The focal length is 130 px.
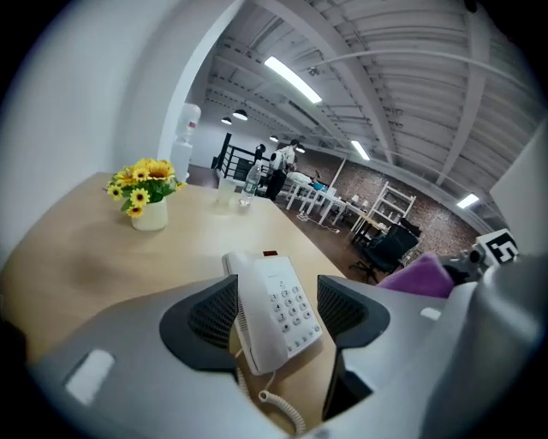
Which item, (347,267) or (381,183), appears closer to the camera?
(347,267)

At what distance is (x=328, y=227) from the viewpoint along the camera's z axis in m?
3.518

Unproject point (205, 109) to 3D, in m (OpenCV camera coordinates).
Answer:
(-2.813, -4.377, 4.017)

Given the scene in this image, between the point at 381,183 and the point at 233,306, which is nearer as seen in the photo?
the point at 233,306

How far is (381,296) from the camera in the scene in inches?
1.73

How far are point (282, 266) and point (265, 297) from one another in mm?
97

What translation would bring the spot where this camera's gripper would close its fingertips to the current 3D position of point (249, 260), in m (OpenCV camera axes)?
(-0.057, 0.033, 0.133)

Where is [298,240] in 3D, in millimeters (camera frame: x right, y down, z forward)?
(103, 106, 554)

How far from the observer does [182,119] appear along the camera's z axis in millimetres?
1075

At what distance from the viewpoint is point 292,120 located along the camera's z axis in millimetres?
4301

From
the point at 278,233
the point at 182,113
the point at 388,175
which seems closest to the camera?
the point at 278,233

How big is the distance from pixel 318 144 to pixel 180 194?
6.244 metres

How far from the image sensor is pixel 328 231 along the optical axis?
327.8 centimetres

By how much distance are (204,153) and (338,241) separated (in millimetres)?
5893

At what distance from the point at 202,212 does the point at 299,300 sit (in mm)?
424

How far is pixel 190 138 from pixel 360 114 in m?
3.633

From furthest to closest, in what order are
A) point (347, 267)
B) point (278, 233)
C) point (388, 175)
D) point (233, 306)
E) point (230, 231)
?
point (388, 175)
point (347, 267)
point (278, 233)
point (230, 231)
point (233, 306)

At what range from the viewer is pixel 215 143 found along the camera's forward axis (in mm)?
4823

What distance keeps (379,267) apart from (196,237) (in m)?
2.245

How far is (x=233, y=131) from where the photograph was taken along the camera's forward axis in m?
4.888

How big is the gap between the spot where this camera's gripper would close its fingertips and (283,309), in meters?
0.151

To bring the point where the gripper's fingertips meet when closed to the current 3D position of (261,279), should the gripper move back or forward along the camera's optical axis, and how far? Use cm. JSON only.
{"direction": "forward", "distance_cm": 11.7}

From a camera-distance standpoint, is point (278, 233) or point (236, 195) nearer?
point (278, 233)

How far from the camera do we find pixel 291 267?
291 mm

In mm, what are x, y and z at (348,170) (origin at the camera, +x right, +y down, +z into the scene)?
(3020, -1879, 4692)

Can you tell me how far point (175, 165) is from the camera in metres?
1.250

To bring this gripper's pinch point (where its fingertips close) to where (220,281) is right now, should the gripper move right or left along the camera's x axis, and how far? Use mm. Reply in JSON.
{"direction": "left", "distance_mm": 43}
